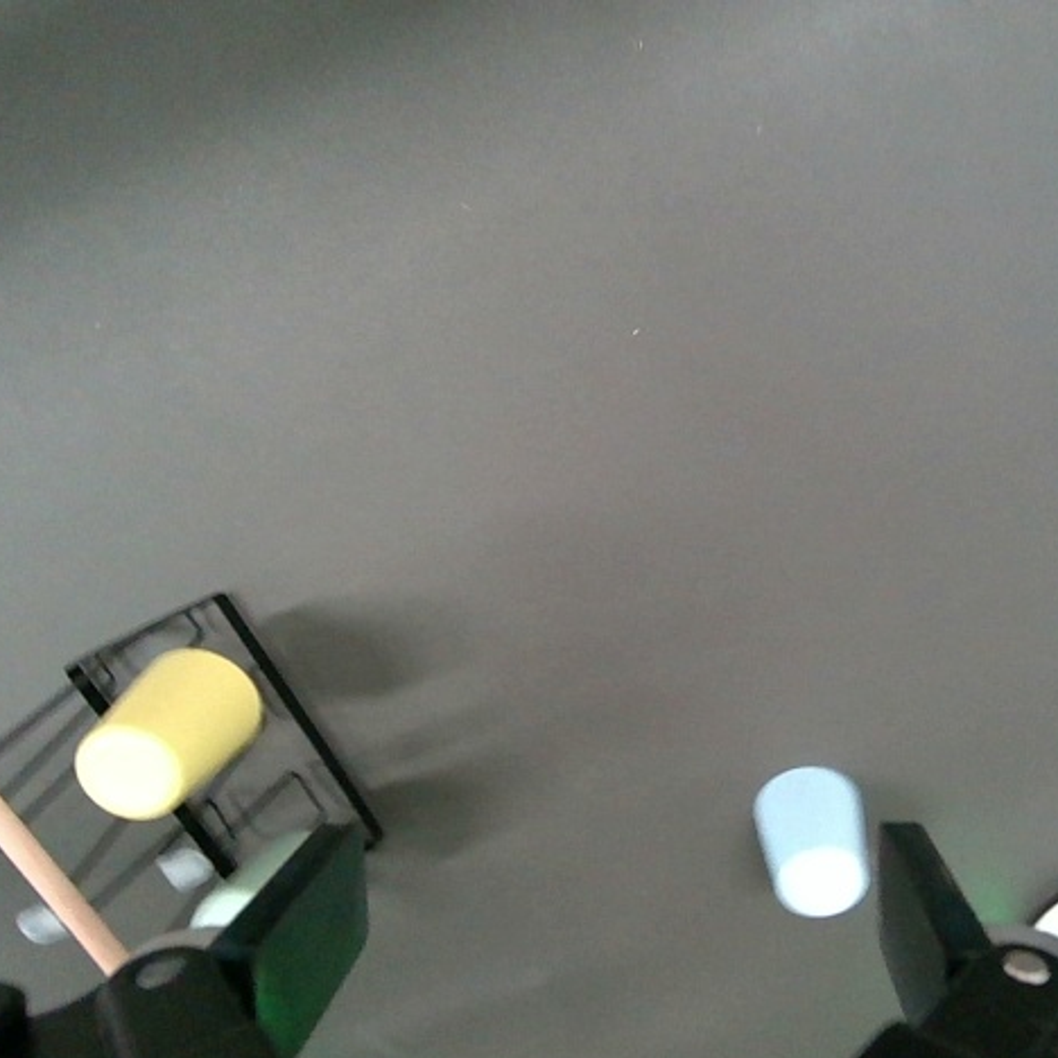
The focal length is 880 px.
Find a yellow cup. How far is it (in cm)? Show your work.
Position in the image: (186, 717)
Endpoints: (125, 693), (210, 778)
Size in the image = sqrt((210 - 125)^2 + (778 - 693)^2) = 120 px
Physical size ≈ 6.8 cm
Distance = focal length * physical size / size in the image = 880 * 6.8 / 120 = 49.9 cm
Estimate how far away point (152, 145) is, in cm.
50.7
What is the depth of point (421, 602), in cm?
60.8
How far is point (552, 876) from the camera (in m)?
0.69
